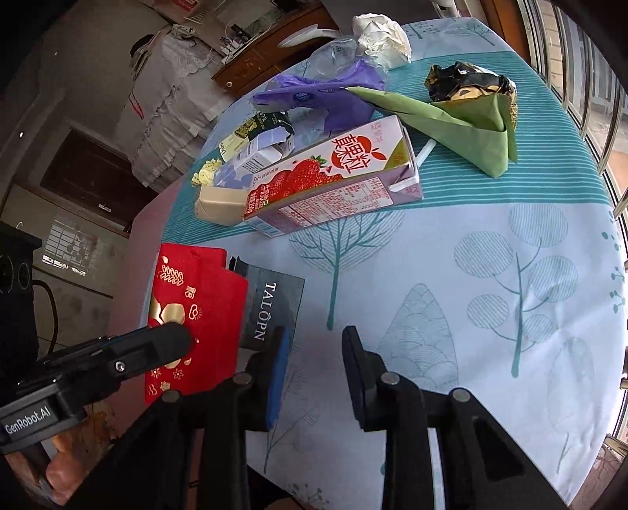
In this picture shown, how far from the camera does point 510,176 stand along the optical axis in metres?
0.109

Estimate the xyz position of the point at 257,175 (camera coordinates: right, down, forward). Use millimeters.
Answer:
(-50, -83, 195)

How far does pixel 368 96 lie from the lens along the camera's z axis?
131mm

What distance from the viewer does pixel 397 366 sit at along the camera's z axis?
4.84 inches

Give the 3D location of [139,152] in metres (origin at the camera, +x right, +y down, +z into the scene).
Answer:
(-1.581, -1.060, 1.546)

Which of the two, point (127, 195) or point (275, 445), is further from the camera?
point (127, 195)

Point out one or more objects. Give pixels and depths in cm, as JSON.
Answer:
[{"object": "tree-print tablecloth", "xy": [490, 274], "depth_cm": 10.7}, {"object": "black packet marked TALOPN", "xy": [275, 306], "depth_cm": 15.3}, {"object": "envelope", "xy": [196, 309], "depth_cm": 10.8}]

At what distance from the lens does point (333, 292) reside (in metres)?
0.163

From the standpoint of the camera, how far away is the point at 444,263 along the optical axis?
125 mm

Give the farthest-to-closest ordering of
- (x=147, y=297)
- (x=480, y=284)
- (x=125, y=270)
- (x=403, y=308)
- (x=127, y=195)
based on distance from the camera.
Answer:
(x=127, y=195) → (x=125, y=270) → (x=147, y=297) → (x=403, y=308) → (x=480, y=284)

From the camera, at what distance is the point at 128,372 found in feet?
0.242

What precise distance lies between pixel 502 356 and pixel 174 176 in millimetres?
2304

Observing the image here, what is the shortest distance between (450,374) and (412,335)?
0.032m

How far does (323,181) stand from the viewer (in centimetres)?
14.7

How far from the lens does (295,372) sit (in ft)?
0.525

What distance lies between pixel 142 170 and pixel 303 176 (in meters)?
2.472

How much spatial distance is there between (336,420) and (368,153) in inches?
6.60

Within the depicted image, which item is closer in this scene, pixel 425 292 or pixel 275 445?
pixel 425 292
